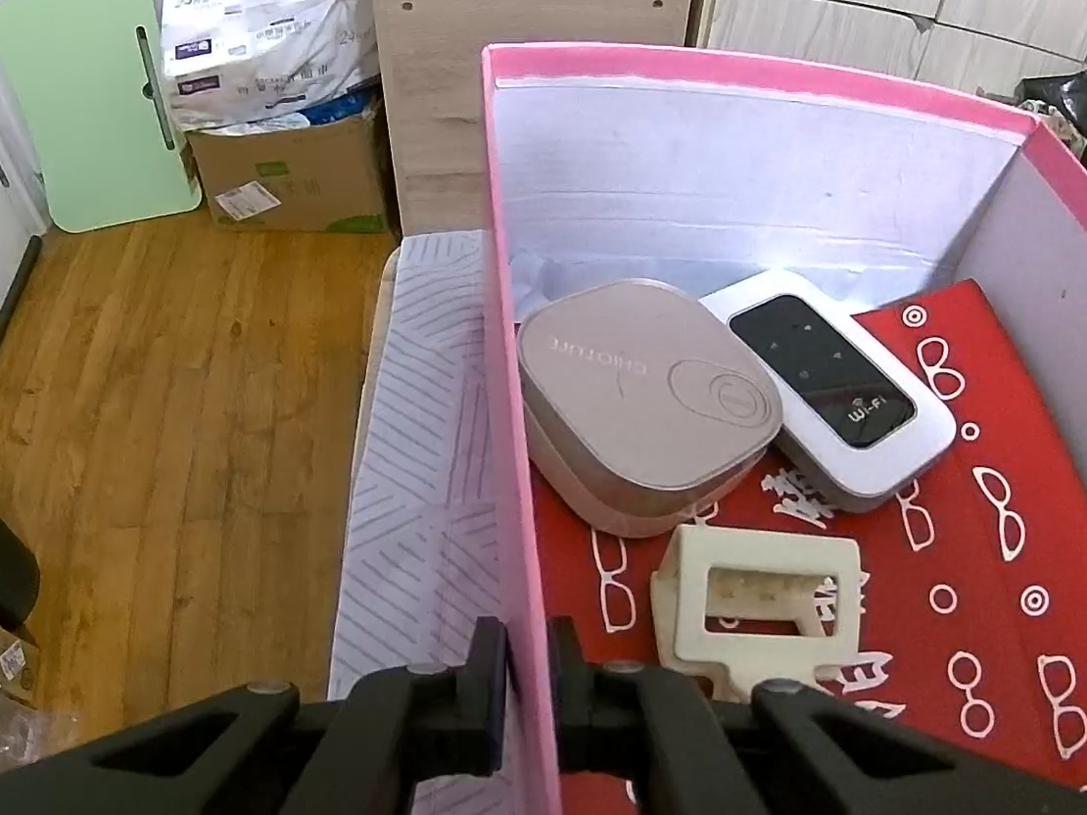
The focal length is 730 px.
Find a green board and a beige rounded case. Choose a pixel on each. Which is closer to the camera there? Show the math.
Green board: at (70, 50), depth ~ 106.1 cm
Beige rounded case: at (646, 407), depth ~ 19.9 cm
Compare the depths: 19.9 < 106.1
Closer: beige rounded case
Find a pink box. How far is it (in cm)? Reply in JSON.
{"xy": [695, 169], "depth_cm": 22.2}
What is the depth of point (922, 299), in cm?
24.9
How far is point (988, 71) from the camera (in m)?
0.91
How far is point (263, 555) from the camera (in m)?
0.99
